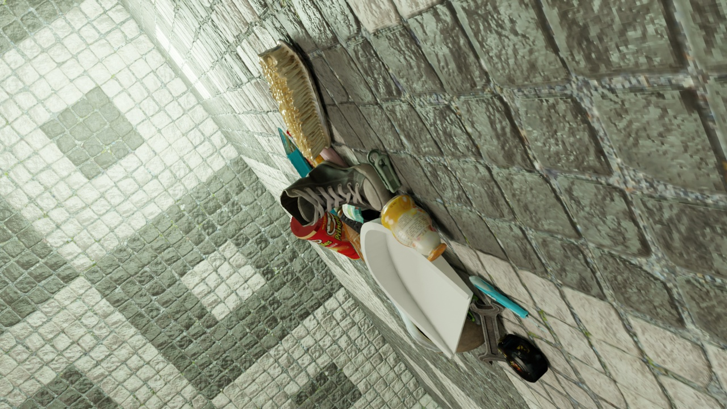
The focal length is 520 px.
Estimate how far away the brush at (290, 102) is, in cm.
87.7
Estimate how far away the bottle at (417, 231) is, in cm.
79.3
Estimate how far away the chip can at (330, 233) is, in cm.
122.4
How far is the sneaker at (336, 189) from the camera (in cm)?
92.3
